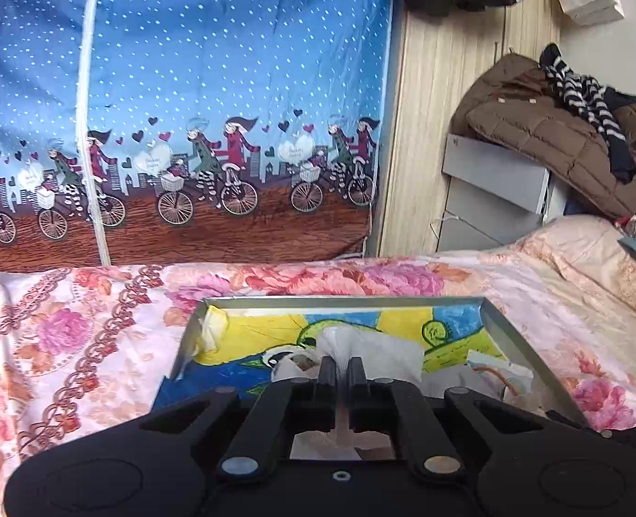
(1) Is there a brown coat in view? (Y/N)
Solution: Y
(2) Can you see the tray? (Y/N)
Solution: Y
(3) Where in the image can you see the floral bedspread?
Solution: (84, 334)
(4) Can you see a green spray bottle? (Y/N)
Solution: N
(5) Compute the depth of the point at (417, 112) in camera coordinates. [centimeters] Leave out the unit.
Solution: 95.5
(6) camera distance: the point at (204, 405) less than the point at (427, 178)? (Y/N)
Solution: Y
